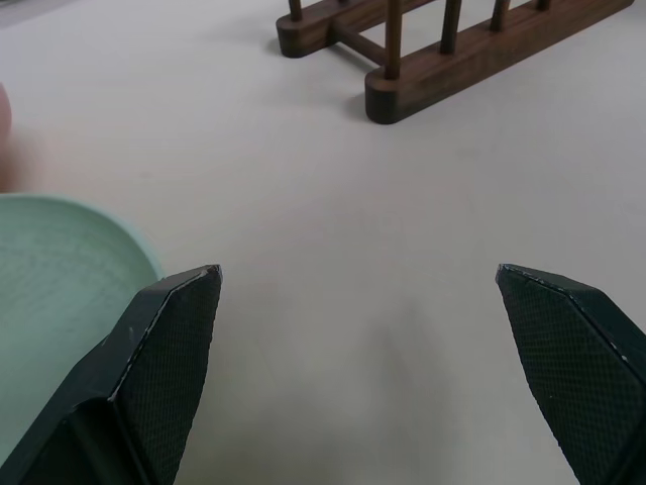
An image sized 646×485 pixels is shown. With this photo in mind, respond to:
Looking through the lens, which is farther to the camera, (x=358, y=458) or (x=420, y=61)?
(x=420, y=61)

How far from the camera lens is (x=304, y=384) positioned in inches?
4.99

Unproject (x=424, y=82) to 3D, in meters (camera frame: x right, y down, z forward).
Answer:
(0.052, -0.084, 0.205)

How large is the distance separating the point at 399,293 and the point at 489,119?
117mm

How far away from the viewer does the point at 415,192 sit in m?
0.179

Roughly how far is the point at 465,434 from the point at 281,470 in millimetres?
53

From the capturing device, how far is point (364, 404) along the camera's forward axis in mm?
123

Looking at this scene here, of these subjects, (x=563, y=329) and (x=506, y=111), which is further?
(x=506, y=111)

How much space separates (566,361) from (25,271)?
0.200 meters

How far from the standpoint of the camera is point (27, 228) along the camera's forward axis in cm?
17.3

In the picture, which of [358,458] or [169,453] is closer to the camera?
[169,453]

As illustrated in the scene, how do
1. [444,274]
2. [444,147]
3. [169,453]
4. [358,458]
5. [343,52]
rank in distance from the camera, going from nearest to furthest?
[169,453] < [358,458] < [444,274] < [444,147] < [343,52]

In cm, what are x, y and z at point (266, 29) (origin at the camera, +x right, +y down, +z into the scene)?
(-4.2, -15.9, 29.3)

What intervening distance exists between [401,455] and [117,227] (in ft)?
0.447

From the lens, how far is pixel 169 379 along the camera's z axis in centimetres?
6.9

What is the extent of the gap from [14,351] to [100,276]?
1.57 inches

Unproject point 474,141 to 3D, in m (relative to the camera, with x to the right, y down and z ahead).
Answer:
(0.075, -0.051, 0.196)

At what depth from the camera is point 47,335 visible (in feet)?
0.496

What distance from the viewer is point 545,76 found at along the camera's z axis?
223 millimetres

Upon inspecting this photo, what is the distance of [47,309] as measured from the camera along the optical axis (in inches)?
6.24

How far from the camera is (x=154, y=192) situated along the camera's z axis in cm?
19.4

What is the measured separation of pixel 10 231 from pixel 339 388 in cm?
15.9

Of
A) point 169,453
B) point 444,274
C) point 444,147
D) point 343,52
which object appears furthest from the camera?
point 343,52
